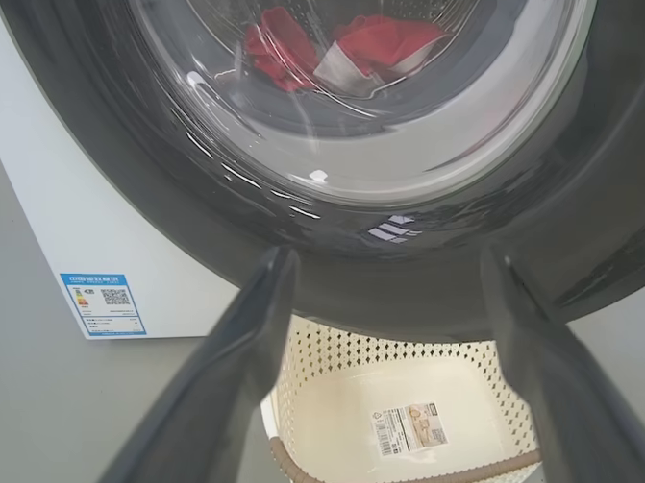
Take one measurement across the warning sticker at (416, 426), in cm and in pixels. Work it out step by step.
True span ≈ 7.4 cm
Endpoints: (375, 435), (440, 421)
Span in pixels = √((440 − 375)² + (435 − 421)²) = 66 px
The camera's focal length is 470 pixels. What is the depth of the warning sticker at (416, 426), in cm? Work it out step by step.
Depth = focal length × true span ÷ span in pixels = 470 × 7.4 ÷ 66 = 52.7 cm
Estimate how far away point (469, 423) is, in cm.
53.0
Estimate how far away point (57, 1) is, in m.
0.300
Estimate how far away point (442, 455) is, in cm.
50.0
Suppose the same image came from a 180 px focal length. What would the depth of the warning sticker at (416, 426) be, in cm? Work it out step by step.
Depth = focal length × true span ÷ span in pixels = 180 × 7.4 ÷ 66 = 20.2 cm
